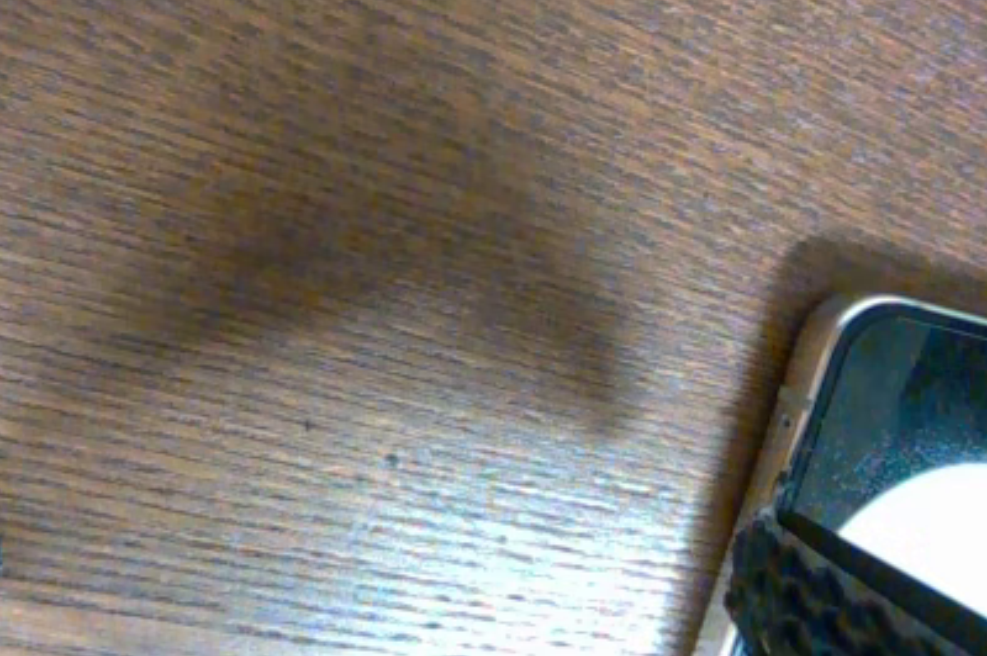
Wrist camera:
1. left/right distance from the fingertips to the phone located at (966, 445)
(Unit: m) Answer in JSON. Positive means right.
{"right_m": 0.090}
2. Distance from the jaw tips to the phone located at (966, 445) along the approach axis (m)? Answer in JSON.
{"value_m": 0.025}
